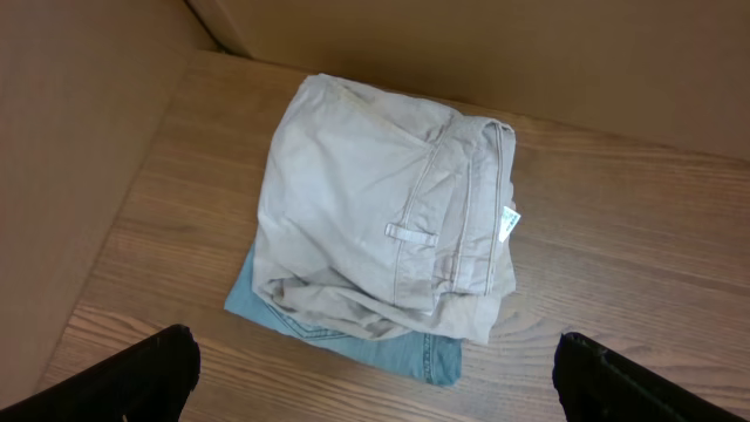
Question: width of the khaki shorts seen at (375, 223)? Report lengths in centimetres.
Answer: 29.2

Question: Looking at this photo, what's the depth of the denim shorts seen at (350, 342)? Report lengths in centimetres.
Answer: 39.9

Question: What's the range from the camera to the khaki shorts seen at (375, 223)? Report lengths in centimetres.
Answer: 40.0

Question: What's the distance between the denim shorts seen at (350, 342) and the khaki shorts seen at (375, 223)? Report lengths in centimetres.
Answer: 12.8

